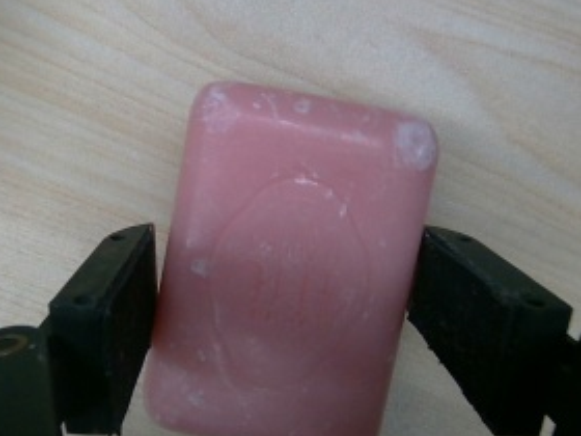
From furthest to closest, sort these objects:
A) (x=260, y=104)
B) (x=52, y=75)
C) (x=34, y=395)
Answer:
(x=52, y=75)
(x=260, y=104)
(x=34, y=395)

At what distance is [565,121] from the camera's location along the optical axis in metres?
0.123

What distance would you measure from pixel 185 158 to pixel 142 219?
40mm

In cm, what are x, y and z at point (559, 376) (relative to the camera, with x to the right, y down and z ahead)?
(3.9, 2.4, 7.0)

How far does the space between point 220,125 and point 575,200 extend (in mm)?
97

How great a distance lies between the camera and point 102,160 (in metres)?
0.115

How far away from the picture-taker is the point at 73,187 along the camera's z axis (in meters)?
0.115

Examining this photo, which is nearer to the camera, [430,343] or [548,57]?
[430,343]

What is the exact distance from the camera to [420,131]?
0.085m

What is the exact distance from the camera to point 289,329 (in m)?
0.086

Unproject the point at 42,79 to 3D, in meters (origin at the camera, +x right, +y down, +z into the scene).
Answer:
(-0.065, -0.037, 0.113)

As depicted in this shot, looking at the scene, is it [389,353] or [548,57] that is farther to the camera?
[548,57]

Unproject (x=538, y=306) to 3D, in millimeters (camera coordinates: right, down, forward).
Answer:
(37, 13, 71)

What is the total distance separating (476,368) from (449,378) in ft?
0.167

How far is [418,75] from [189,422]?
99 millimetres

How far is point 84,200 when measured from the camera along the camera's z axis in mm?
115

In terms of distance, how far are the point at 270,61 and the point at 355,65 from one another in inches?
0.86

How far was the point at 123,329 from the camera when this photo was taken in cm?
7.0

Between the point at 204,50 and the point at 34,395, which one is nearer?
the point at 34,395

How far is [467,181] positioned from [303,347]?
0.216 feet

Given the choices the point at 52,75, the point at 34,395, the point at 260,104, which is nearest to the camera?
the point at 34,395

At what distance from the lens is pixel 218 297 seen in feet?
0.277

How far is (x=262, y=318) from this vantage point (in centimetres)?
8.5
